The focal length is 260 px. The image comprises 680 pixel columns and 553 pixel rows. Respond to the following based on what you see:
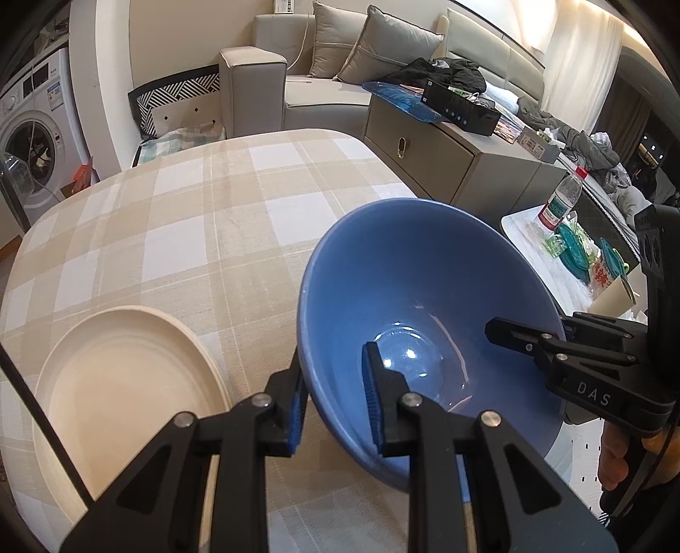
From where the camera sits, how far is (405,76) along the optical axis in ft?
2.909

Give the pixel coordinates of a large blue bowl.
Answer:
(425,298)

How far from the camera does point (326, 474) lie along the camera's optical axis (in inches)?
5.85

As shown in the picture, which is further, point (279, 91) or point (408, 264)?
point (279, 91)

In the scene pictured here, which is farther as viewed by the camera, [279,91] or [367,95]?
[367,95]

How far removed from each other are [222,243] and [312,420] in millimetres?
189

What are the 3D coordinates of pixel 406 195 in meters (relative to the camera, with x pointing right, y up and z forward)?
(0.096, 0.122, 0.342)

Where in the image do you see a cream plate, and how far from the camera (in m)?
[128, 383], 0.149 m

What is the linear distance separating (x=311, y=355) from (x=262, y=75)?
869 millimetres

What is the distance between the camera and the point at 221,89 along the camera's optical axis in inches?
35.55

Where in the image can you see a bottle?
(561,200)

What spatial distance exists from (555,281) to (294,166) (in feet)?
1.935

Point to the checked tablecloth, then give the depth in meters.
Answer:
(191, 221), 0.259 meters

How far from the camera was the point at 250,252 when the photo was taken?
247 mm

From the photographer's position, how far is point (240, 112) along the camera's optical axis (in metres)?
0.678

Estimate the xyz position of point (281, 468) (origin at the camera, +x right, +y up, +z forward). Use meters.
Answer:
(-0.039, -0.131, 0.146)

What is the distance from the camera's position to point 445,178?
53.2cm

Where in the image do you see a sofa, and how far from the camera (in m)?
(306,94), 0.822 m

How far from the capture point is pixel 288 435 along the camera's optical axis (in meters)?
0.064

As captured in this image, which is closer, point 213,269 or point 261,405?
point 261,405

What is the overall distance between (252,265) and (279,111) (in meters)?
0.770

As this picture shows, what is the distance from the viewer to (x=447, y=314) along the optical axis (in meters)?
0.164
